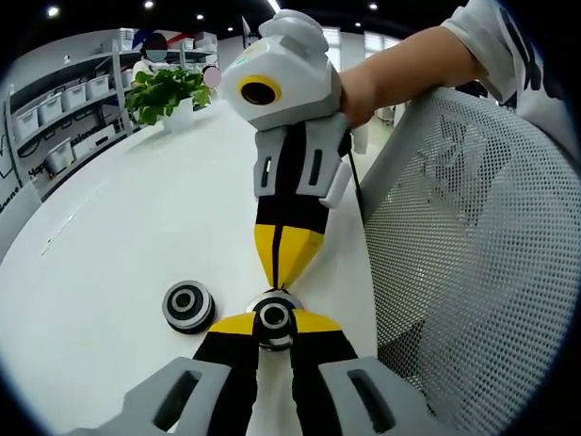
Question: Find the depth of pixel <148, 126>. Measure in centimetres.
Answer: 99.5 centimetres

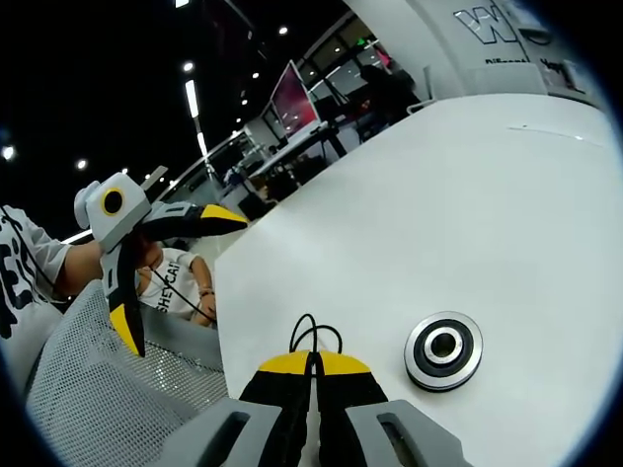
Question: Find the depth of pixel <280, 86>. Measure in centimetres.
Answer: 62.5 centimetres

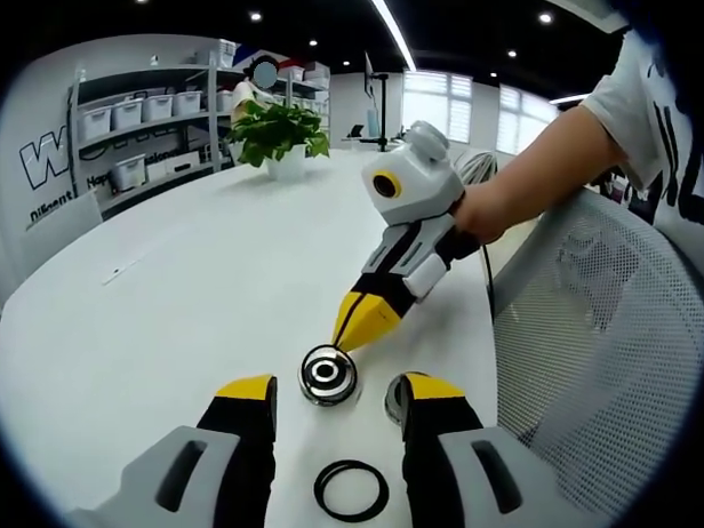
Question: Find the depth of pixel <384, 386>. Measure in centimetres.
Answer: 17.7 centimetres

